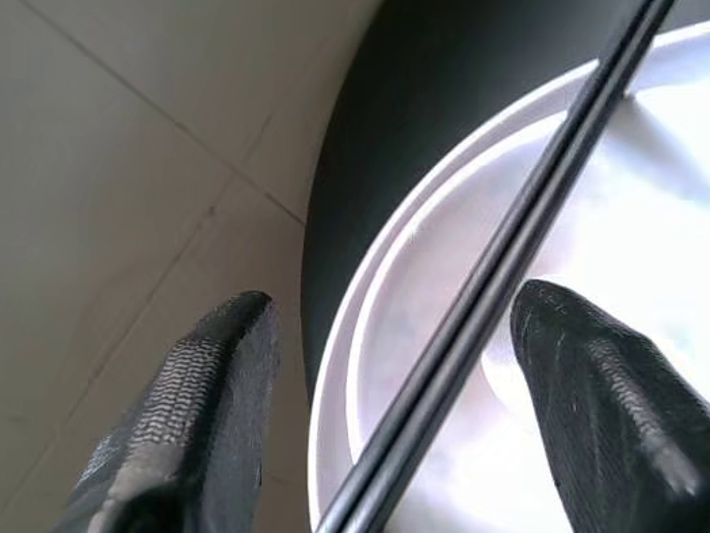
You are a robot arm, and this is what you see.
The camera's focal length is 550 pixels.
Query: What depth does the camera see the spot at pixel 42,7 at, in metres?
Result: The spot at pixel 42,7 sits about 0.267 metres away.
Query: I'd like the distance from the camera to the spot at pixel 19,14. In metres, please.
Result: Estimated at 0.262 metres.
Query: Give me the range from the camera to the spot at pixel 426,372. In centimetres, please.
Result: It's 10.6 centimetres away.
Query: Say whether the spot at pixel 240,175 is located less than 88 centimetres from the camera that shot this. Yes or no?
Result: yes
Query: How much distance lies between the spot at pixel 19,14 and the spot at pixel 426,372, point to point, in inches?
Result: Best guess: 10.8 inches.
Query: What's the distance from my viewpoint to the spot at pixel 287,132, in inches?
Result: Its depth is about 14.6 inches.
